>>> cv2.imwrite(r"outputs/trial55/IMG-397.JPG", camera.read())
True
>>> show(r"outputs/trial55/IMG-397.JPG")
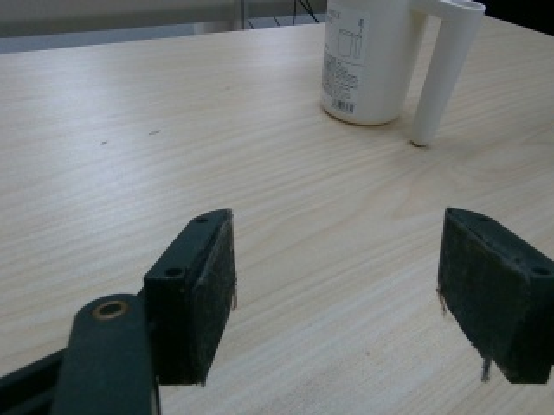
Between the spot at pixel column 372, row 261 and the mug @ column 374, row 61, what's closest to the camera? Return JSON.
{"result": "spot at pixel column 372, row 261"}
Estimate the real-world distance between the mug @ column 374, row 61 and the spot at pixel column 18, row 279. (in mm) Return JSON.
{"result_mm": 237}
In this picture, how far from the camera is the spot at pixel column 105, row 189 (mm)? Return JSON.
{"result_mm": 226}
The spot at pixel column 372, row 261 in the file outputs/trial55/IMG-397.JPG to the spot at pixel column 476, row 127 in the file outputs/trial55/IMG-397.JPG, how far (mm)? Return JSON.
{"result_mm": 191}
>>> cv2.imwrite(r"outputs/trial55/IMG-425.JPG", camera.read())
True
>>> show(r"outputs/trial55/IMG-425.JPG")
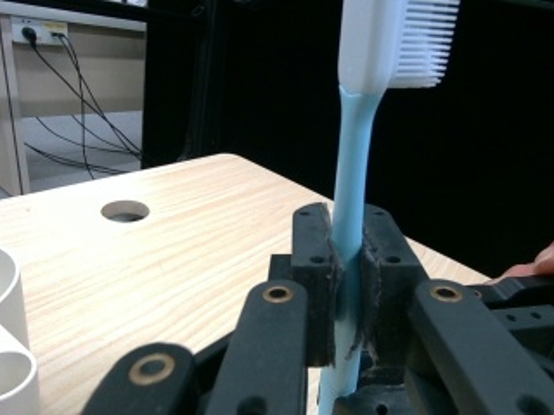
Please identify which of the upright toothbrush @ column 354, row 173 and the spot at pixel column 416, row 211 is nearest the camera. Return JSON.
{"result": "upright toothbrush @ column 354, row 173"}
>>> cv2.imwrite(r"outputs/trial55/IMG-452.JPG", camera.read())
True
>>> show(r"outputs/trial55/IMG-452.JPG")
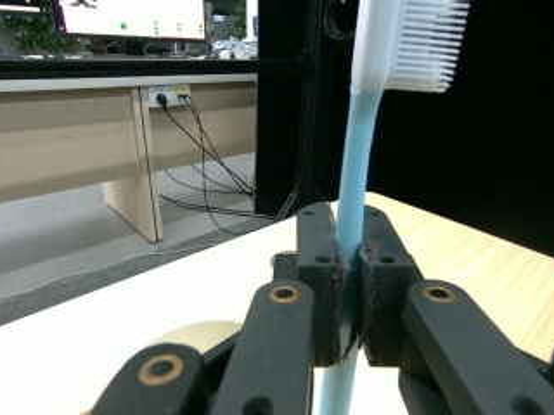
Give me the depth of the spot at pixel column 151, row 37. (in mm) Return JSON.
{"result_mm": 1578}
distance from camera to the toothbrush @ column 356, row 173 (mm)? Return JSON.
{"result_mm": 82}
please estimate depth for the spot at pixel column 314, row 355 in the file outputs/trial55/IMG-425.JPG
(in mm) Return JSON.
{"result_mm": 81}
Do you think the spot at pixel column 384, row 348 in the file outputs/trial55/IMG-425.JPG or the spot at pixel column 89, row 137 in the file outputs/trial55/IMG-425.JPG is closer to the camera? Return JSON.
{"result": "spot at pixel column 384, row 348 in the file outputs/trial55/IMG-425.JPG"}
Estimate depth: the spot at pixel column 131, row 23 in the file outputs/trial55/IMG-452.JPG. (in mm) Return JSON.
{"result_mm": 1516}
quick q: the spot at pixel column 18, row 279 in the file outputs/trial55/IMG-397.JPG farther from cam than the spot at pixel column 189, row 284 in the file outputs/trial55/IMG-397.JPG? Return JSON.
{"result": true}
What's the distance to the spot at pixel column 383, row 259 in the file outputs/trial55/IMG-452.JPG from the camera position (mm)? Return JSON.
{"result_mm": 80}
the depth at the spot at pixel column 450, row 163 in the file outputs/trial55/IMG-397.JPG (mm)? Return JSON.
{"result_mm": 258}
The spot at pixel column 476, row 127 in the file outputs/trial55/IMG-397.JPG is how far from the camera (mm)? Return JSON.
{"result_mm": 302}
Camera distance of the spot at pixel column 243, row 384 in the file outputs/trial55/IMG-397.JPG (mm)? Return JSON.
{"result_mm": 140}
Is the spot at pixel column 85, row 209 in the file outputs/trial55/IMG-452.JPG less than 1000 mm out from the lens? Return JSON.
{"result": false}
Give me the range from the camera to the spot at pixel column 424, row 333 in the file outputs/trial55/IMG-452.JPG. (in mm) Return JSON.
{"result_mm": 62}
